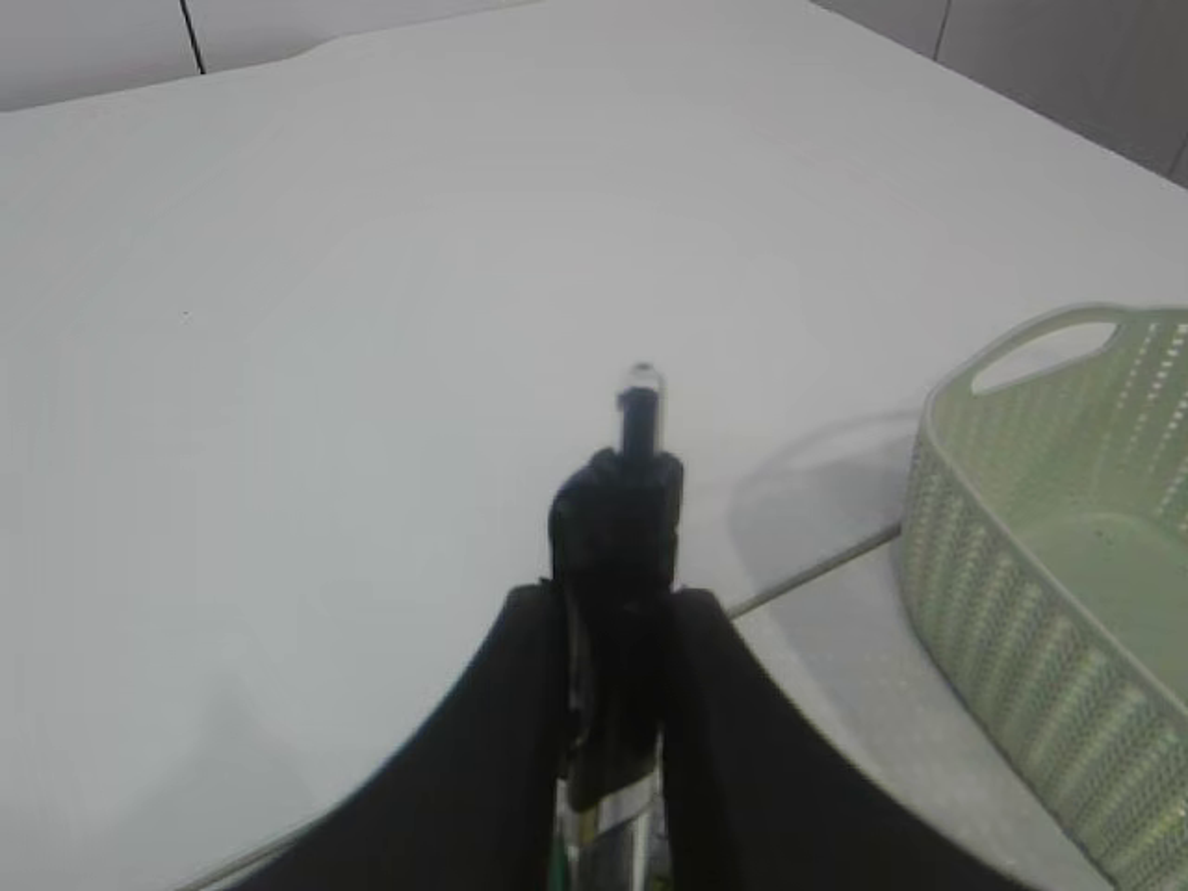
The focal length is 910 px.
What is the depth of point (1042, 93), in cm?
123.8
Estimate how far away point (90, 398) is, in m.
0.43
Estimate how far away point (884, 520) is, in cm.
37.9
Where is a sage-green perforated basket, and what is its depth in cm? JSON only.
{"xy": [1073, 435], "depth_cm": 35.5}
